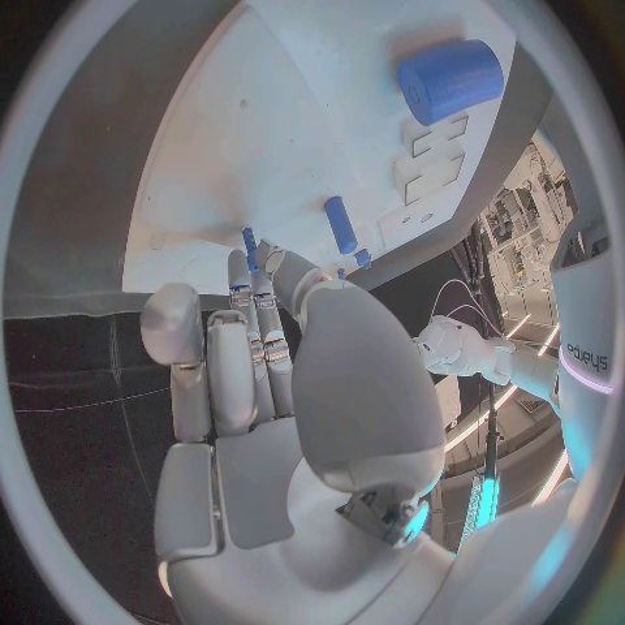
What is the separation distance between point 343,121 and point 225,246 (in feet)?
0.44

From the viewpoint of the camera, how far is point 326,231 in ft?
0.65

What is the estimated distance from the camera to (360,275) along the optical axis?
1.435ft

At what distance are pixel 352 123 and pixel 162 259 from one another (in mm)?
176

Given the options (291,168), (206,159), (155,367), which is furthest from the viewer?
(155,367)

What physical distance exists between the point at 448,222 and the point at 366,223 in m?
0.26

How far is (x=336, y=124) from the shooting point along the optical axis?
85 mm

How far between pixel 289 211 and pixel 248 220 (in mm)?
38

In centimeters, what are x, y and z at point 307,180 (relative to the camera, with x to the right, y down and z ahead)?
(0.2, -8.3, 12.3)

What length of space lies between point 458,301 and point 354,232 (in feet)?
2.44

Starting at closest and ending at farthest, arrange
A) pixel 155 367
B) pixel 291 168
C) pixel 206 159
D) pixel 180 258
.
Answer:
pixel 206 159 → pixel 291 168 → pixel 180 258 → pixel 155 367

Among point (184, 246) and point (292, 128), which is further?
point (184, 246)

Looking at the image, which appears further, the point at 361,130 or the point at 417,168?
the point at 417,168

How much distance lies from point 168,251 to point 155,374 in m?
0.64

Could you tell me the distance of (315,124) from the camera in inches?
3.24

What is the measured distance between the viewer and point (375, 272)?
0.48 m

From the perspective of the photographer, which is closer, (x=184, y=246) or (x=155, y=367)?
(x=184, y=246)

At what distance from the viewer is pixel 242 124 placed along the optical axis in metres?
0.07

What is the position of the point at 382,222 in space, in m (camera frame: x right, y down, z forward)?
(0.103, -0.097, 0.210)

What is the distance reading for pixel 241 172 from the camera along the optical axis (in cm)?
9.5

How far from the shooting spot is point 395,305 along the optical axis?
760 mm

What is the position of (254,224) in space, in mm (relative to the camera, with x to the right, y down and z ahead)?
(-46, -64, 146)

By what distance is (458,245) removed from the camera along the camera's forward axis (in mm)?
589
